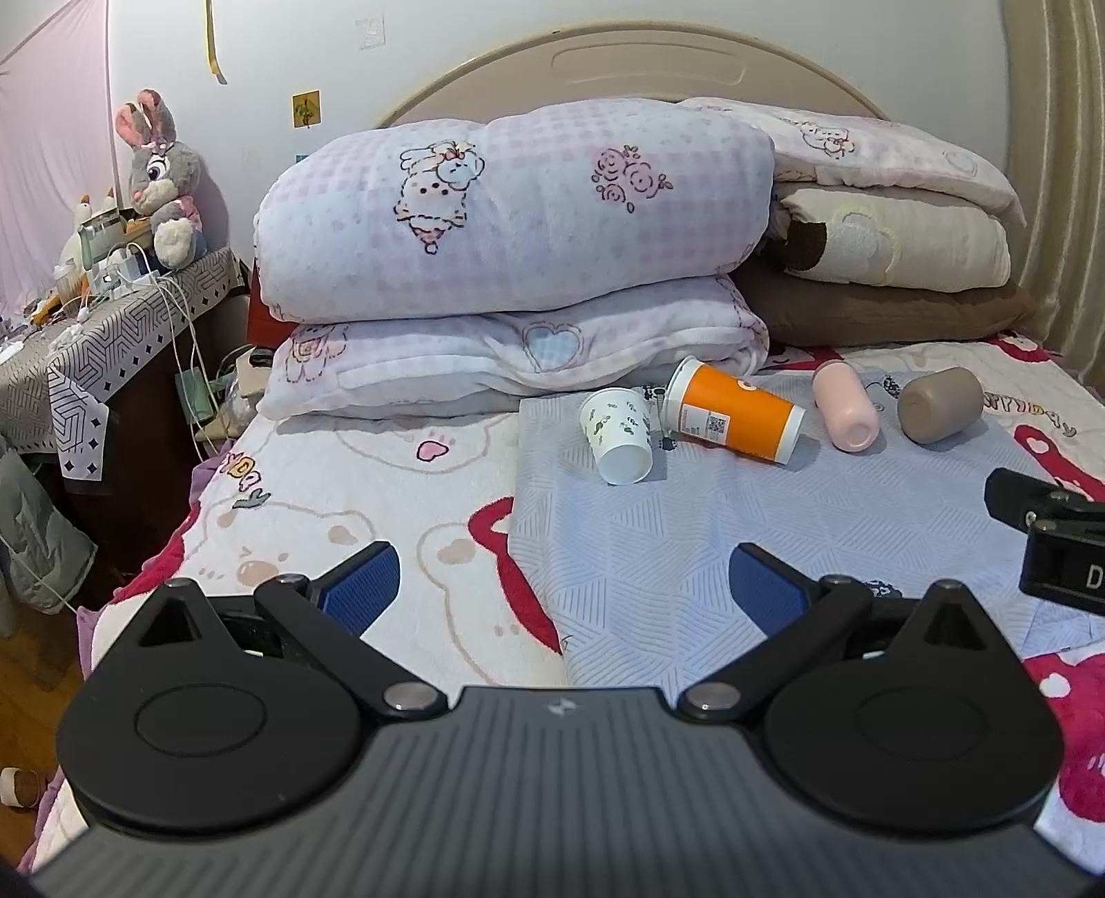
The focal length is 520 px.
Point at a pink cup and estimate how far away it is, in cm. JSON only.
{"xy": [842, 400], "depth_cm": 49.3}
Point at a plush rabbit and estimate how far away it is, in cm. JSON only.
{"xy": [166, 170], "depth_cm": 83.5}
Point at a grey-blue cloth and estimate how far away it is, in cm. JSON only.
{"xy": [627, 568], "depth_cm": 40.7}
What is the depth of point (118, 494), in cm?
78.1
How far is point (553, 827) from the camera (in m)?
0.040
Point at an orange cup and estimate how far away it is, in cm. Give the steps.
Location: (711, 407)
Endpoints: (722, 444), (742, 380)
Span in pixels = √((742 − 722)² + (444 − 380)²) = 67 px
Physical span ≈ 6.7 cm
Depth = focal length × physical span / span in pixels = 520 × 6.7 / 67 = 52.0 cm
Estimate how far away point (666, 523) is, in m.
0.446
